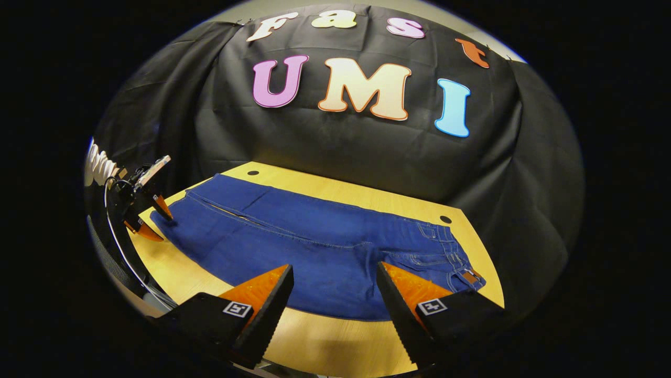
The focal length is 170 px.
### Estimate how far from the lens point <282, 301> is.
~9.9 cm.

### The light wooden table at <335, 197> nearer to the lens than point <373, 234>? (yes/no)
No.

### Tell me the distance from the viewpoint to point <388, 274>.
~12.4 cm.

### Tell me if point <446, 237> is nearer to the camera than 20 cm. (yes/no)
No.

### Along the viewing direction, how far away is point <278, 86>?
~57.8 cm.

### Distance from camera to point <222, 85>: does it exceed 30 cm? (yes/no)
Yes.

